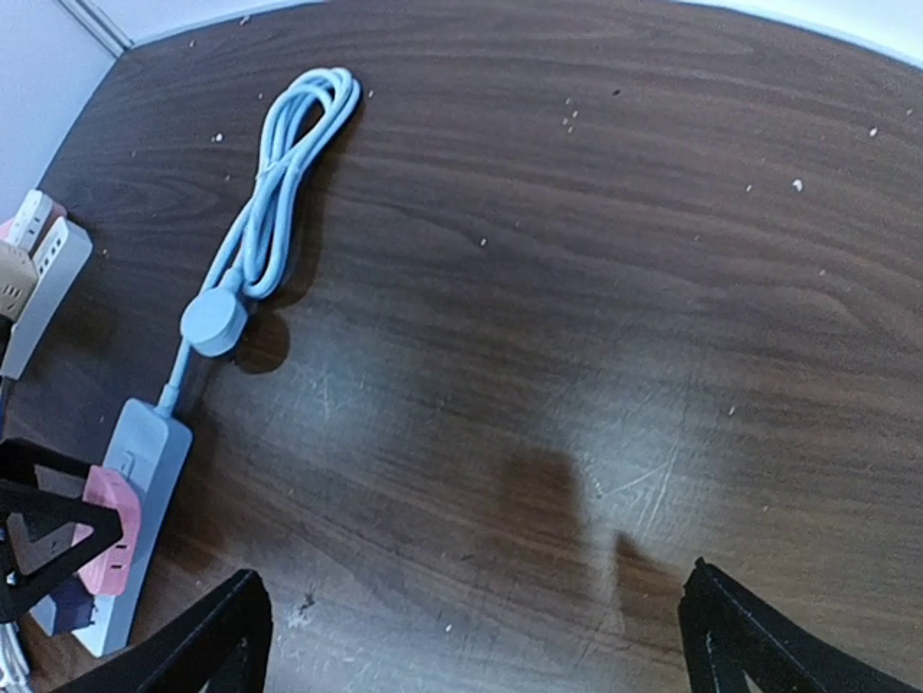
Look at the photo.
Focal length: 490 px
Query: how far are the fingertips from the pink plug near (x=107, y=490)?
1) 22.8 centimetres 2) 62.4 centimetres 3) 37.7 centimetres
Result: 1) 22.8 centimetres
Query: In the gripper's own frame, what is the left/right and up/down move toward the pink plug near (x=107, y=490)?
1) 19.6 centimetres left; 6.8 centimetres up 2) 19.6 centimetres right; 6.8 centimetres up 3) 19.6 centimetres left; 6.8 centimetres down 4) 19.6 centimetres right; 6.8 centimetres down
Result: 3) 19.6 centimetres left; 6.8 centimetres down
